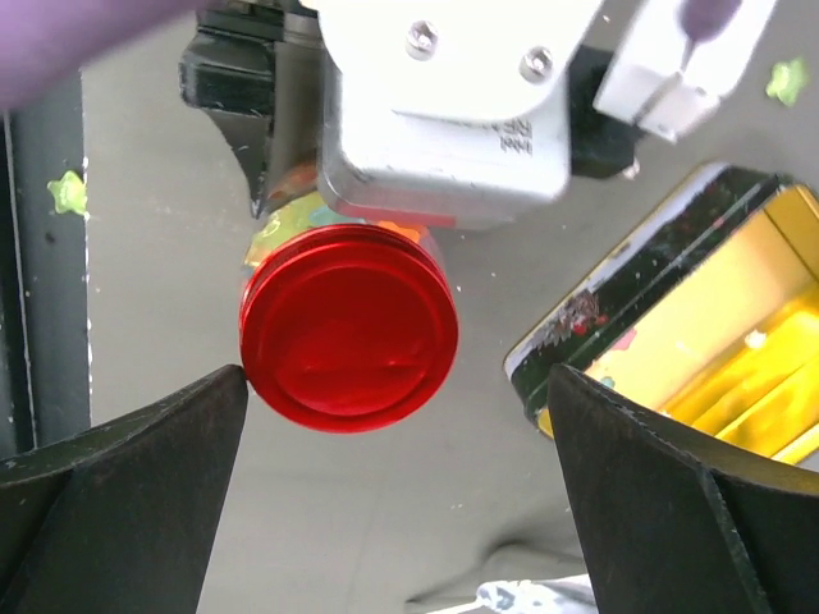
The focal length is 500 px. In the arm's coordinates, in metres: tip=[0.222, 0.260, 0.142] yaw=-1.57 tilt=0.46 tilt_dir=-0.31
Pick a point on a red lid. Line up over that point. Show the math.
Red lid: at (348, 325)
Where the gripper would land: (396, 377)
Offset right in the image ≈ -0.014 m
Offset up in the image ≈ 0.017 m
Image right, in the arm's axes = (cos(yaw), sin(yaw)) = (cos(-1.57), sin(-1.57)) = (0.001, -1.000)
Image up, in the arm's axes = (-sin(yaw), cos(yaw)) = (1.000, 0.001)
Move = offset right × image right + offset up × image up = -0.014 × (0.001, -1.000) + 0.017 × (1.000, 0.001) = (0.017, 0.014) m
New position = tip + move = (0.222, 0.260) + (0.017, 0.014) = (0.239, 0.274) m
Length of the move = √(0.017² + 0.014²) = 0.022 m
Already lined up (within 0.02 m)? 0.022 ≥ 0.02, so no
